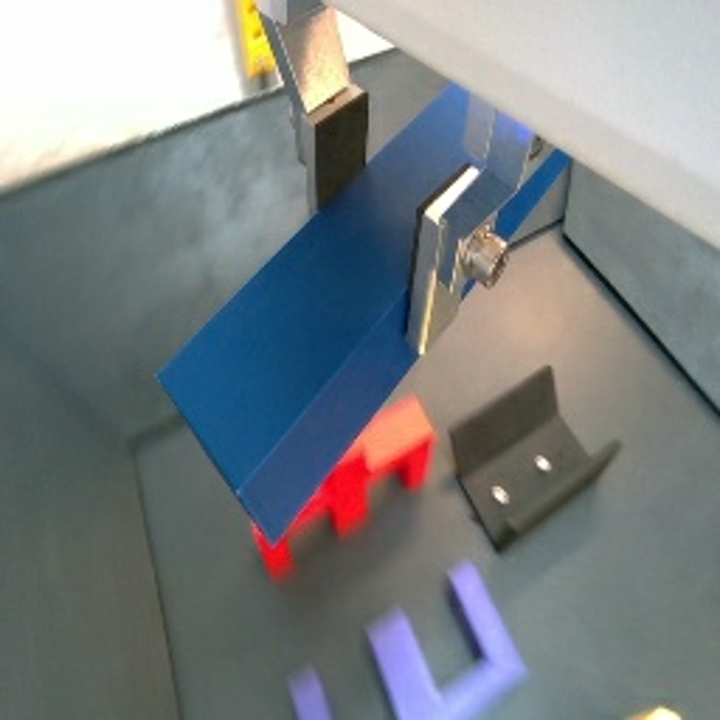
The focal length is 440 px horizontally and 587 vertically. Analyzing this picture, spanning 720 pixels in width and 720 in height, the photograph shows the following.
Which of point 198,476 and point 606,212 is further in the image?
point 606,212

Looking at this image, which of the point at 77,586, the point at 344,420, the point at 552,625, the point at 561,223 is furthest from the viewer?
the point at 561,223

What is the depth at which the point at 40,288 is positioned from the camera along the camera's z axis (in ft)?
1.329

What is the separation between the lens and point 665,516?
15.73 inches

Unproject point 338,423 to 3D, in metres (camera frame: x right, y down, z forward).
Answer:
(-0.004, 0.014, 0.141)

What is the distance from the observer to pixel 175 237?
0.437 meters

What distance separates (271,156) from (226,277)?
0.106 meters

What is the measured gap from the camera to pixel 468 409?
17.92 inches

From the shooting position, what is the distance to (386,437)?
0.366 metres

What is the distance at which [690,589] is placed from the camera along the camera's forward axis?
0.370 m

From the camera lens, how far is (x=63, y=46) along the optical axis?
422 mm

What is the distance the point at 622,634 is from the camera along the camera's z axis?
35.5cm

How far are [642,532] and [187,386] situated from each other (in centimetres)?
42.2

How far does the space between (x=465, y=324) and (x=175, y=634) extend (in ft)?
1.220

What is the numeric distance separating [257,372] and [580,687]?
34.7 cm

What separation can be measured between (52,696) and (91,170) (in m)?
0.329

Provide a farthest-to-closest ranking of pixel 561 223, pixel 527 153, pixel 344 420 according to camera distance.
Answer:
pixel 561 223 → pixel 344 420 → pixel 527 153

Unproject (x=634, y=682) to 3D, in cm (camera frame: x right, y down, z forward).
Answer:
(22.0, 18.6, 34.0)

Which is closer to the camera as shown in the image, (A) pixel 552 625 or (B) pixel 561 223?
(A) pixel 552 625

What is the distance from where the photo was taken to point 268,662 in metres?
0.351

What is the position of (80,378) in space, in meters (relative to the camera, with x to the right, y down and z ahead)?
(-0.261, 0.011, 0.420)

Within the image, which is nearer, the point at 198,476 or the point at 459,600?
the point at 459,600

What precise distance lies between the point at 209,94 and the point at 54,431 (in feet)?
1.042
